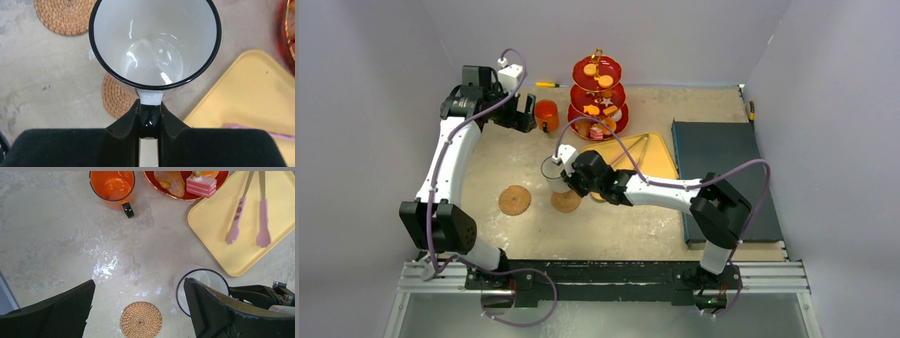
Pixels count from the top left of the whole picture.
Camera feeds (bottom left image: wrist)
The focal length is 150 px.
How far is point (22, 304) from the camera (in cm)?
36.2
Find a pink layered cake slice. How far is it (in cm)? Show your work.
Location: (201, 185)
Edges: (186, 179), (216, 188)
Apparent size = √((216 − 186)² + (188 − 179)²) = 31 px
Real size ≈ 7.1 cm
Distance from the camera = focal length × real size / apparent size = 150 × 7.1 / 31 = 34.4 cm
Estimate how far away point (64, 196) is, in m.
0.361
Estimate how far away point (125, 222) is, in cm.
37.6
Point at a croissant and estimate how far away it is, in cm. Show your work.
Location: (170, 181)
Edges: (159, 184), (184, 184)
Apparent size = 184 − 159 = 25 px
Real size ≈ 6.1 cm
Distance from the camera = focal length × real size / apparent size = 150 × 6.1 / 25 = 36.6 cm
